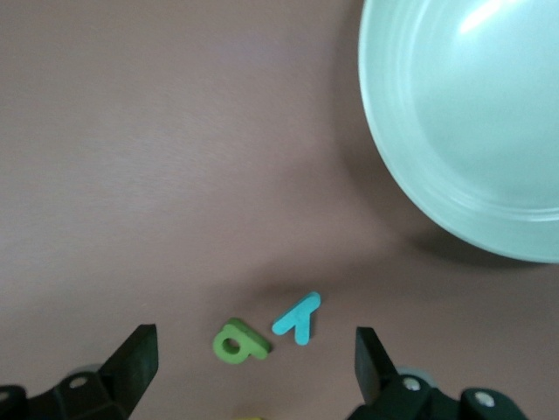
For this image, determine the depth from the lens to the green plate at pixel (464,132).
176 mm, roughly.
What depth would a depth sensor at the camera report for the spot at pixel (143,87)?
Close to 194 mm.
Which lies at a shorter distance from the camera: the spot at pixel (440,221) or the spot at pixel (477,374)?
The spot at pixel (440,221) is nearer the lens.
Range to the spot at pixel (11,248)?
Estimated at 220 mm.
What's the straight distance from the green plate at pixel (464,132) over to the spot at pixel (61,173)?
approx 235 mm
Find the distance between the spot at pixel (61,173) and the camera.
It's about 208 mm away.
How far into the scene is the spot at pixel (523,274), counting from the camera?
It's about 192 mm away.
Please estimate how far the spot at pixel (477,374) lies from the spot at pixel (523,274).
Close to 68 mm.
